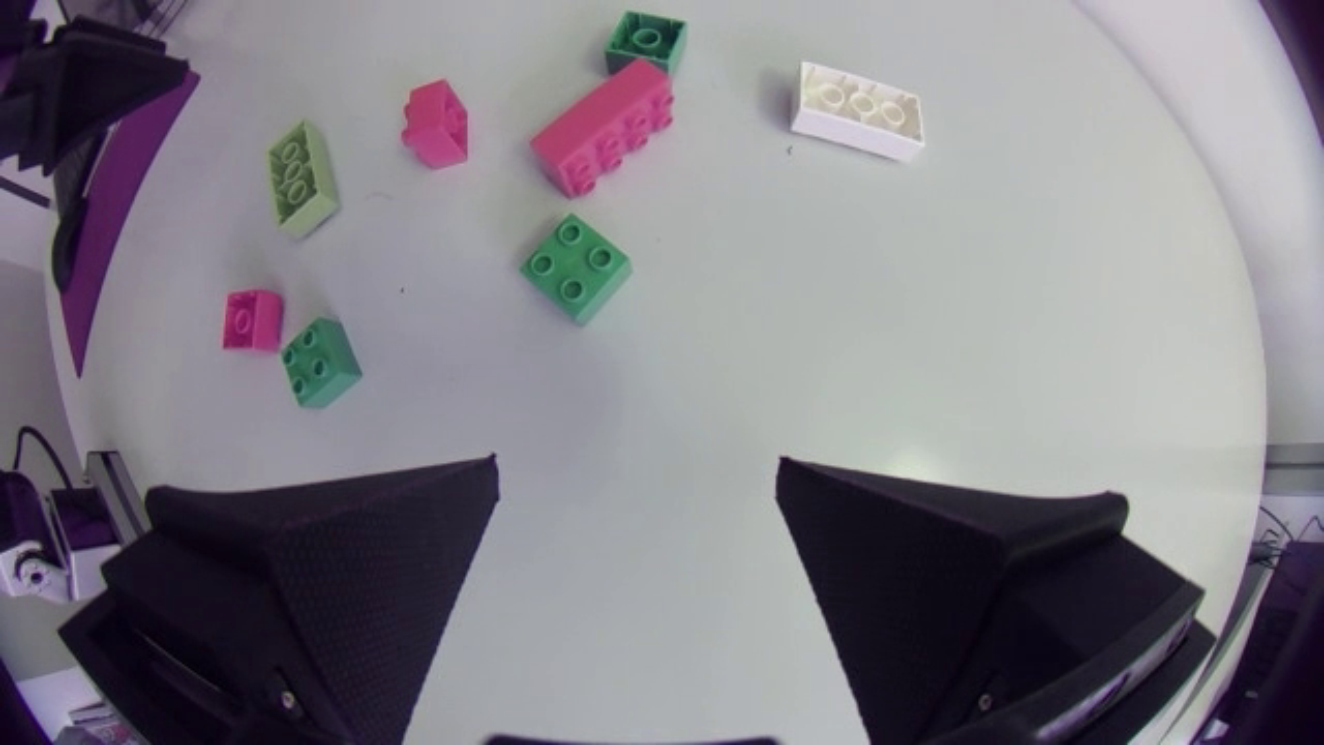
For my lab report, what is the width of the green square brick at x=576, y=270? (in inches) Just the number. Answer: 1.4
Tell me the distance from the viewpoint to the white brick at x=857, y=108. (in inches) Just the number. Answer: 7.2
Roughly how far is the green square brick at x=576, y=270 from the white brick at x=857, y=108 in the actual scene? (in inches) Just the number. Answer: 5.9
